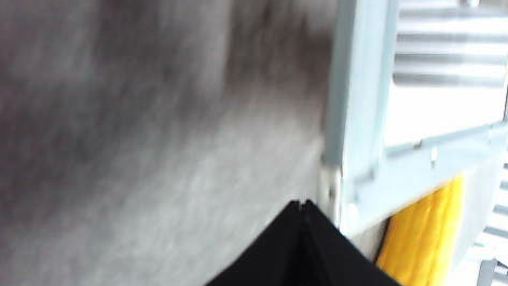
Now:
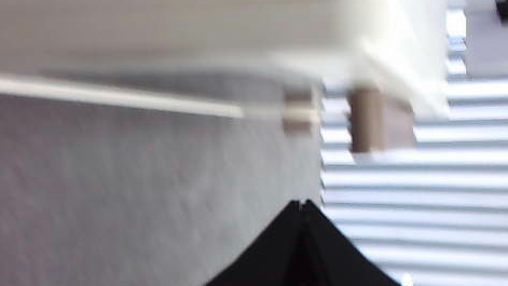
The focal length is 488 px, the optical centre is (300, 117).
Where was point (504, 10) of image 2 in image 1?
out of view
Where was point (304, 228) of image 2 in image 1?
on the gripper
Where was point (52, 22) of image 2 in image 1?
out of view
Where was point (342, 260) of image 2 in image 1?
on the gripper
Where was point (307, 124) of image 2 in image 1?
out of view
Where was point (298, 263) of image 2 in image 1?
on the gripper
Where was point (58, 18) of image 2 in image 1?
out of view
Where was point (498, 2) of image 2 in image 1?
out of view
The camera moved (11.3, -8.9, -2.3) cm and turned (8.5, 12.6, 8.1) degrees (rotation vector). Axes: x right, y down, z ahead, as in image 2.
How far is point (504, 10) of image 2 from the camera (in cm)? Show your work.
Same point in image 1: out of view, so can't triangulate
Depth ≈ 101.2 cm
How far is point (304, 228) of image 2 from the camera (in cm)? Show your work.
Same point in image 1: it moves with the camera, so can't triangulate
Depth ≈ 11.2 cm
